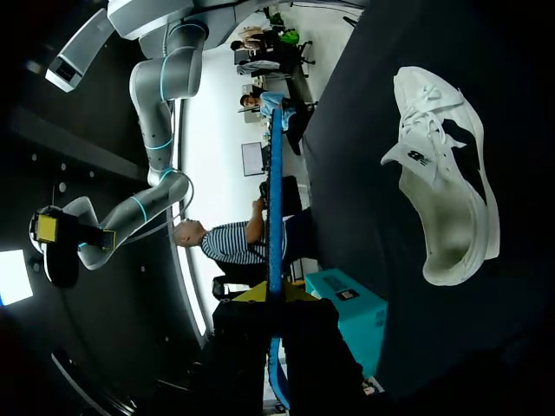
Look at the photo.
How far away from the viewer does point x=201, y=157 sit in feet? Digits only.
10.4
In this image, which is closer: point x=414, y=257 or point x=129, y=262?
point x=414, y=257
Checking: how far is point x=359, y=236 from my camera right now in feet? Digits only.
1.6
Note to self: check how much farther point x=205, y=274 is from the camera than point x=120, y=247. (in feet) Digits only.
3.6
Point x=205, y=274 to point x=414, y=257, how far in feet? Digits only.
11.4
